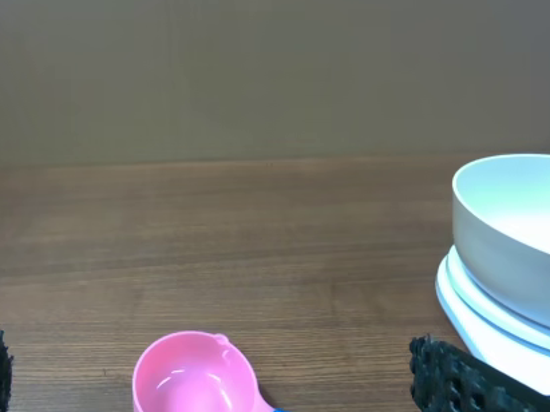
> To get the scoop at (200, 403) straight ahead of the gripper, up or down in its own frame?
Down
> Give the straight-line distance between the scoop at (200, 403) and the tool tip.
Approximately 20.2 centimeters
